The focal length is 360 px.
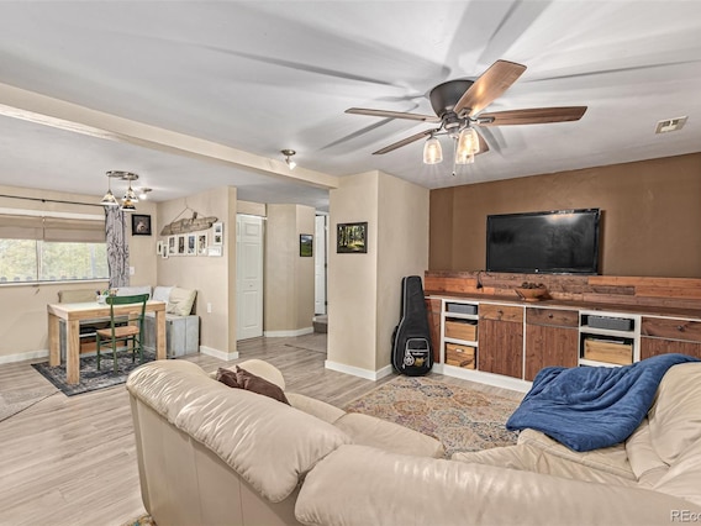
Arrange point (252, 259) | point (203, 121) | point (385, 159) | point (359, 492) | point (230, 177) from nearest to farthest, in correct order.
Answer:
point (359, 492) < point (203, 121) < point (385, 159) < point (230, 177) < point (252, 259)

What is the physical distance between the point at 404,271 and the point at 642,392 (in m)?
2.81

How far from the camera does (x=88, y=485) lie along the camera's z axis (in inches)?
85.8

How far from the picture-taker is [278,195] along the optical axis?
5.47 m

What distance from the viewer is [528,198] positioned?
4.14 metres

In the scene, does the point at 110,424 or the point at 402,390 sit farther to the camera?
the point at 402,390

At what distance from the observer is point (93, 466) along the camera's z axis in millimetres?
2380

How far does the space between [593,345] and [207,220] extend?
483 cm

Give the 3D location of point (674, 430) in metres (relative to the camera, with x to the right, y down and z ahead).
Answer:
(1.39, 0.72, 1.51)

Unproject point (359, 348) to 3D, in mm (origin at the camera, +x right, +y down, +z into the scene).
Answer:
(111, 1010, 4194)

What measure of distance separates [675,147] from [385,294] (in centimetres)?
300

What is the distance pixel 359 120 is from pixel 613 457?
2426 millimetres

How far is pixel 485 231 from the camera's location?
4.46 m

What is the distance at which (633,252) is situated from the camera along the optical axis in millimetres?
3580

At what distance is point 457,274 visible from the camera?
467 cm

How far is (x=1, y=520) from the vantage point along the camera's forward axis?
190cm

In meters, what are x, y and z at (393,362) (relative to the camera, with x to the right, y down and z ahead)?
(0.52, 1.20, 4.29)

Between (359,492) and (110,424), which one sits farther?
(110,424)

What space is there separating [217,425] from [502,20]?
1.91 m

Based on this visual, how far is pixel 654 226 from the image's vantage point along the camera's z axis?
11.4 ft

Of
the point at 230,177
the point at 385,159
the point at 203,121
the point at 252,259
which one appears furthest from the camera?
the point at 252,259

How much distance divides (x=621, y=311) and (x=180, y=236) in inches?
226

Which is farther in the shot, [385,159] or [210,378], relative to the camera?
[385,159]
